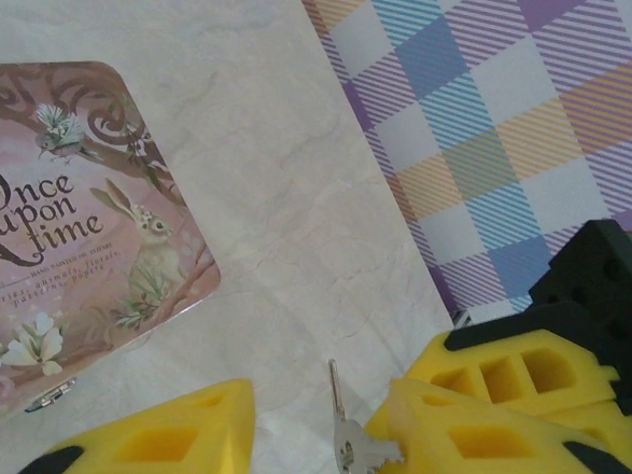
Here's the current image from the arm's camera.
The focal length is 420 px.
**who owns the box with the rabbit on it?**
I can't tell who owns the box from the photo.

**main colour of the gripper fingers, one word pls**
Yellow

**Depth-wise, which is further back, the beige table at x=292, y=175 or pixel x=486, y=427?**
beige table at x=292, y=175

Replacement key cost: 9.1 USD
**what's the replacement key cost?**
The replacement key costs 9.1 USD.

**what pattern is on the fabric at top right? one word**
Plaid

